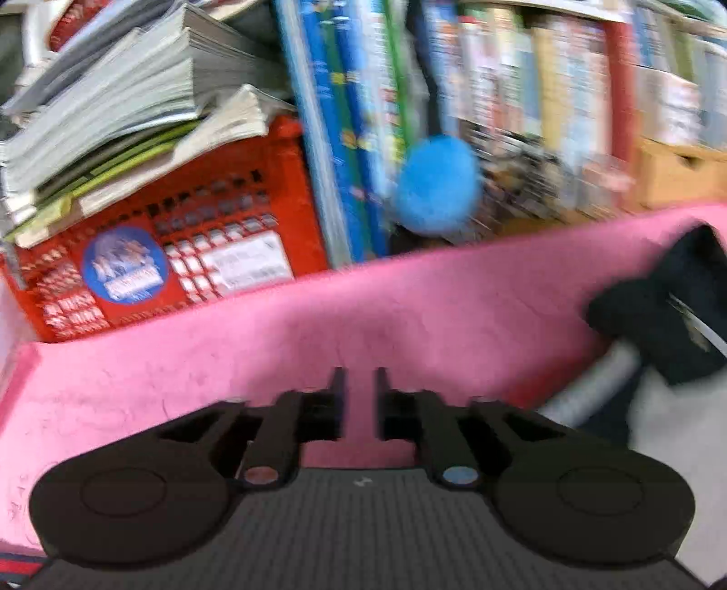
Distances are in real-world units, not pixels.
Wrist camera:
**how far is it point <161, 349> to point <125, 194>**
Approximately 5.1 inches

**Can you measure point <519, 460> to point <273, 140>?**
Approximately 8.8 inches

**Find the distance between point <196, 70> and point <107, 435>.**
Approximately 8.9 inches

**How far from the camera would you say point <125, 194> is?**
Approximately 5.7 inches

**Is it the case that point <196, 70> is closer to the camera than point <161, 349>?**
Yep

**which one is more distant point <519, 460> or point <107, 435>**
Point <107, 435>

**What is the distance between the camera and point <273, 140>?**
Approximately 8.1 inches

